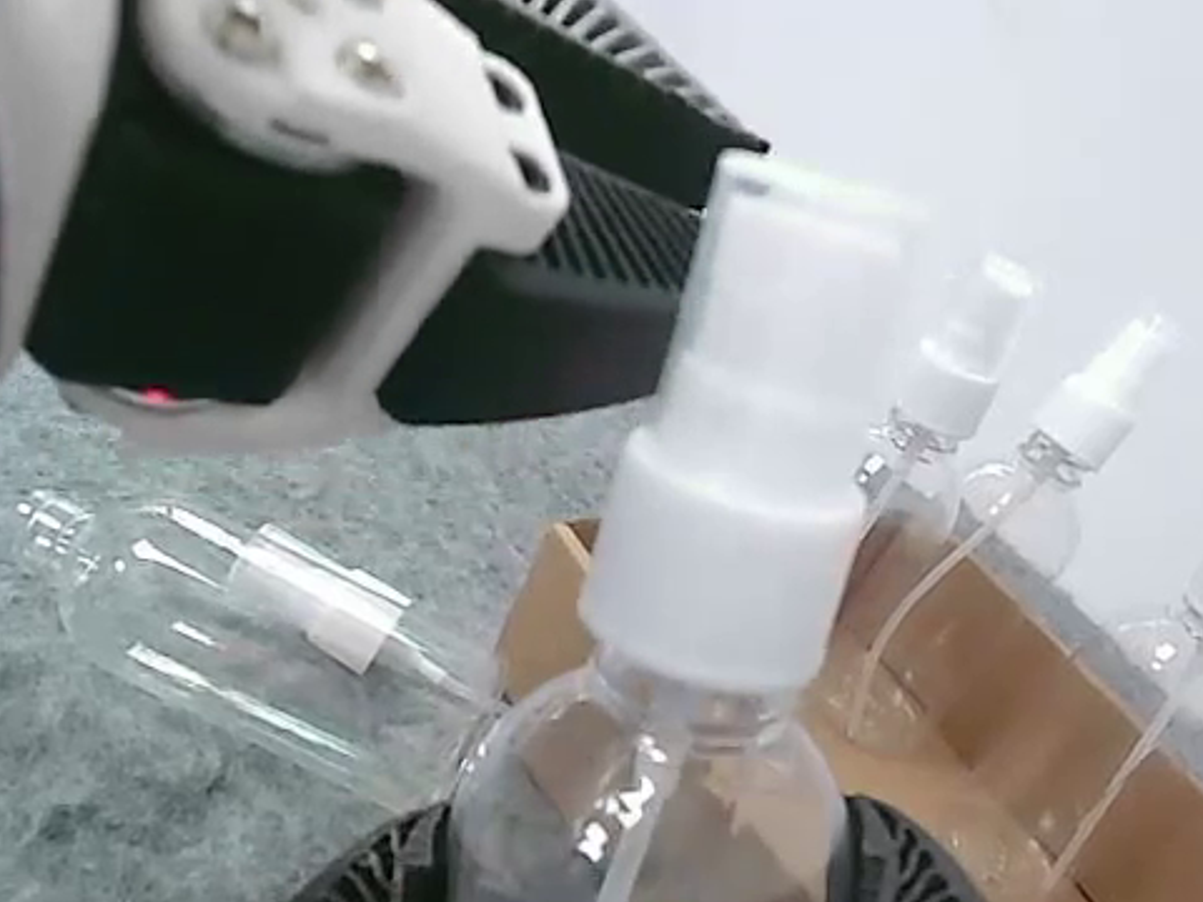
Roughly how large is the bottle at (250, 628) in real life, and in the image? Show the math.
True span ≈ 12.4 cm
Edges: (17, 512), (466, 736)
Span in the image = √((466 − 17)² + (736 − 512)²) = 502 px
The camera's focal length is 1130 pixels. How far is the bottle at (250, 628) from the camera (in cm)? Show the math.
Distance from the camera = focal length × true span ÷ span in the image = 1130 × 12.4 ÷ 502 = 27.9 cm
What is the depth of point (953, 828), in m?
0.342
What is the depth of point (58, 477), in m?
0.298
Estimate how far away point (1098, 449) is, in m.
0.304
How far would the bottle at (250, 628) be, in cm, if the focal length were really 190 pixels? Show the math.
Distance from the camera = focal length × true span ÷ span in the image = 190 × 12.4 ÷ 502 = 4.7 cm
